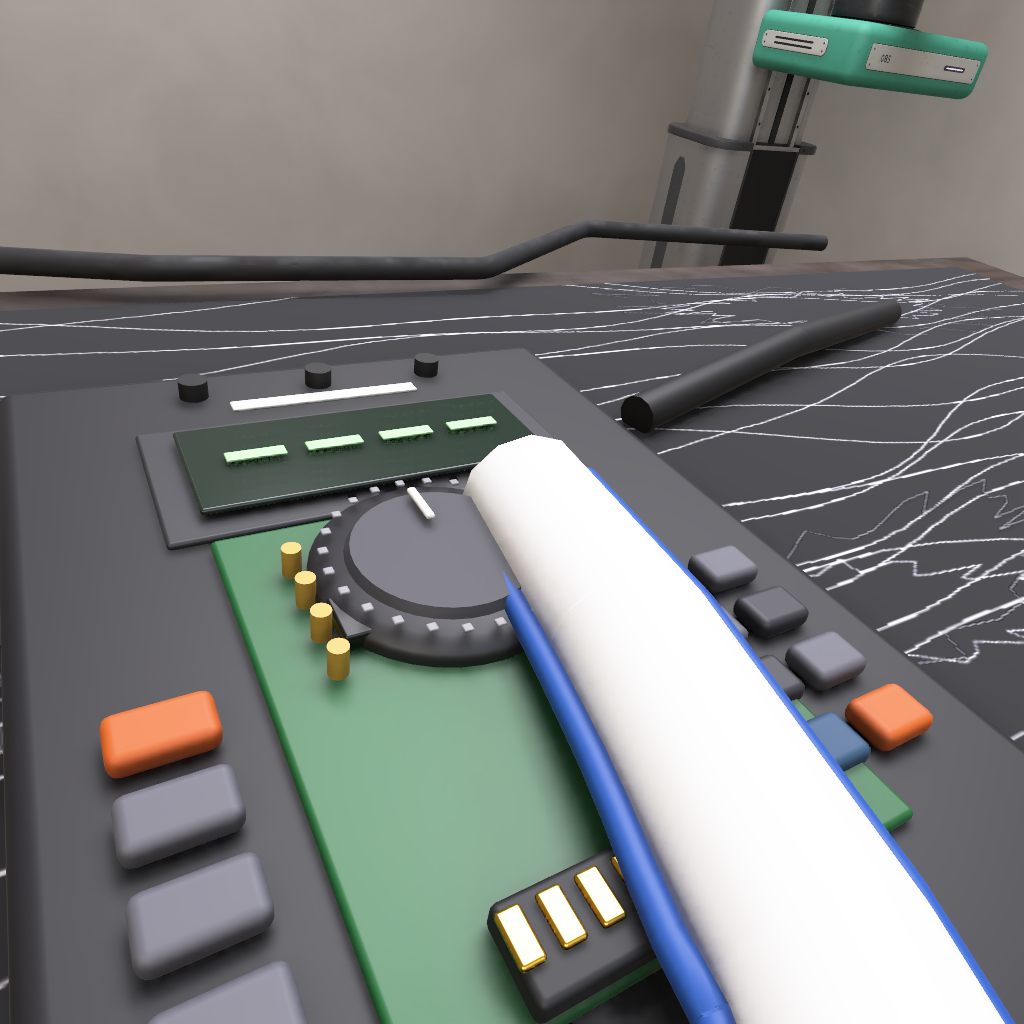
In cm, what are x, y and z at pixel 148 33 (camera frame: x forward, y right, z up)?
(155.3, -75.0, 98.7)

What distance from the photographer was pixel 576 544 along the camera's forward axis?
0.717ft

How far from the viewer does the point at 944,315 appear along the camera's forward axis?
0.676m

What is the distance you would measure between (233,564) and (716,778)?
0.158 meters

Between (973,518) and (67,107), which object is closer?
(973,518)

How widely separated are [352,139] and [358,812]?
1983mm

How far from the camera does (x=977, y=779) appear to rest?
210mm

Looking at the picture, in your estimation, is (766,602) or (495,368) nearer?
(766,602)

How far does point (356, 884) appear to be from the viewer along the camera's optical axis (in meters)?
0.159

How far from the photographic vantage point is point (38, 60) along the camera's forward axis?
1.494m

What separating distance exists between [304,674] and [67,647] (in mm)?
66

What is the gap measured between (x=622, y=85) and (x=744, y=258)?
2.678 feet

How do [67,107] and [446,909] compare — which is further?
[67,107]

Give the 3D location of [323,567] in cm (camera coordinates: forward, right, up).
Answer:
(22.9, -5.7, -1.7)

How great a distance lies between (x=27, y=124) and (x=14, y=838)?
6.069 feet

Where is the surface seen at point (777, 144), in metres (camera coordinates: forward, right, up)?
(1.538, 0.542, 0.751)

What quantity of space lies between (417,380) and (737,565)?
7.29 inches

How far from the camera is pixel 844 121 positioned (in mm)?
2130

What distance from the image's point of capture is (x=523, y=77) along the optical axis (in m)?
1.972

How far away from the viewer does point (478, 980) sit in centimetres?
14.7

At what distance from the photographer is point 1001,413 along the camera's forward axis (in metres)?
0.500

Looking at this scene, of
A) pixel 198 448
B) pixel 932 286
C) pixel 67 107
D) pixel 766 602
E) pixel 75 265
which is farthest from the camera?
pixel 67 107

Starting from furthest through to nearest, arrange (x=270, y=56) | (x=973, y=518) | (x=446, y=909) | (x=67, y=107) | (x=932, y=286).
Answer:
(x=270, y=56) > (x=67, y=107) > (x=932, y=286) > (x=973, y=518) > (x=446, y=909)
